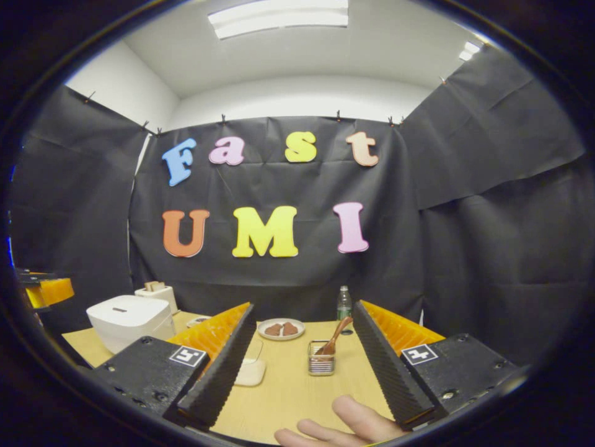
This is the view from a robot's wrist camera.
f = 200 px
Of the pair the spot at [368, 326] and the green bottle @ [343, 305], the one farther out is the green bottle @ [343, 305].
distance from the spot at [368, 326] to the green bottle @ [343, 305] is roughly seventy centimetres
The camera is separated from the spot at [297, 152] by one hundred thirteen centimetres.
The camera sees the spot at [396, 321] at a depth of ten centimetres.
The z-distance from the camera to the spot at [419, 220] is one hundred two centimetres.
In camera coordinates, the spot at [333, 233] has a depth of one hundred three centimetres.
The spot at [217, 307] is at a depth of ninety-four centimetres.
